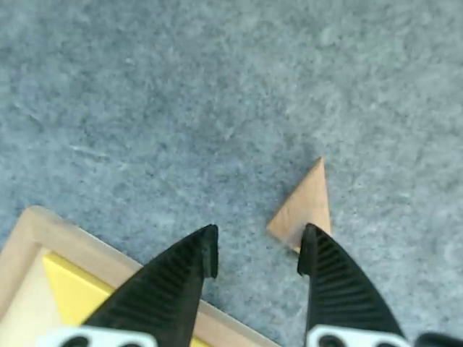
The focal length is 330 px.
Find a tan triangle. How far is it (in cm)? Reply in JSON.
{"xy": [303, 207], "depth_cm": 12.9}
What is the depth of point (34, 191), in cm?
13.6
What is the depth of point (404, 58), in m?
0.124
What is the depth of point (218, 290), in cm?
13.6
